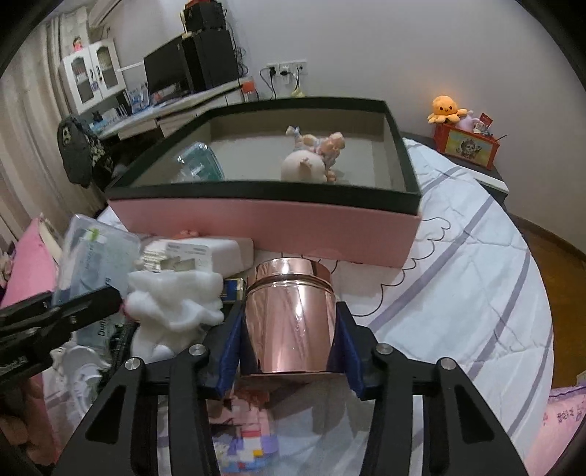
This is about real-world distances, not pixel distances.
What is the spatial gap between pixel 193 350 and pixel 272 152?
0.253m

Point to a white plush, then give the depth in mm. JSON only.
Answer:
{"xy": [171, 300], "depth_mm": 84}

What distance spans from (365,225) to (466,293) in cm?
8.9

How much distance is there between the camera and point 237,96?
106.1 centimetres

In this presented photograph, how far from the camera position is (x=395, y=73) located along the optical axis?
786mm

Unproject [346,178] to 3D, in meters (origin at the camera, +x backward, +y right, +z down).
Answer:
(-0.210, 0.057, -0.072)

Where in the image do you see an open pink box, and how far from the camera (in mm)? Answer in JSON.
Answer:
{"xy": [264, 223], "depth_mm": 144}

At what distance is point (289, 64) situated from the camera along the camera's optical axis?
37.78 inches

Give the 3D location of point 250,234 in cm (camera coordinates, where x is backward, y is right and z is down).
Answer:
(-15.6, -2.7, -1.2)

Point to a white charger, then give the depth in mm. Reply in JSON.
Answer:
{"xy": [208, 252], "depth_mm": 118}

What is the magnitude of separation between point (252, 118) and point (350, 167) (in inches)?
7.49

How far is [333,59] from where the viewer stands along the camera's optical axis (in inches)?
33.87

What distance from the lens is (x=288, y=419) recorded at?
0.091 metres

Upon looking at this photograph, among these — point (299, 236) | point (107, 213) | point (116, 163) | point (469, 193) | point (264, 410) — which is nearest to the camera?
point (264, 410)

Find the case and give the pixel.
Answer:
(91, 252)

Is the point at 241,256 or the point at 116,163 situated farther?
the point at 116,163

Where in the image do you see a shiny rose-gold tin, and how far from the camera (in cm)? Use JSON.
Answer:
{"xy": [290, 304], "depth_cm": 8.9}

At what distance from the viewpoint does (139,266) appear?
0.436 ft

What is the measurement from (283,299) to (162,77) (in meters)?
1.819

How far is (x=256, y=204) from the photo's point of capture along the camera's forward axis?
0.133 metres

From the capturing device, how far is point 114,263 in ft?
0.390

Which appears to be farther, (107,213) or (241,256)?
(107,213)
